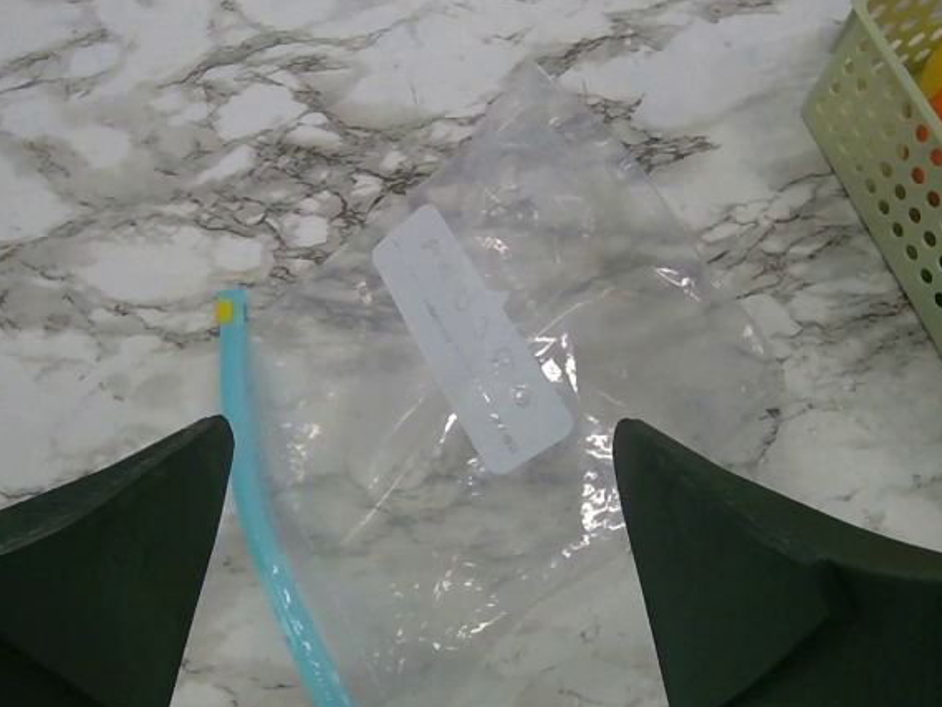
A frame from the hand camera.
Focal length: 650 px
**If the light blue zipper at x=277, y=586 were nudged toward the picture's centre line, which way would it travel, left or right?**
right

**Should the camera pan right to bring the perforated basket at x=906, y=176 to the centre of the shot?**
yes

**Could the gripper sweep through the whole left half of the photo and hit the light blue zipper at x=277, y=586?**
yes

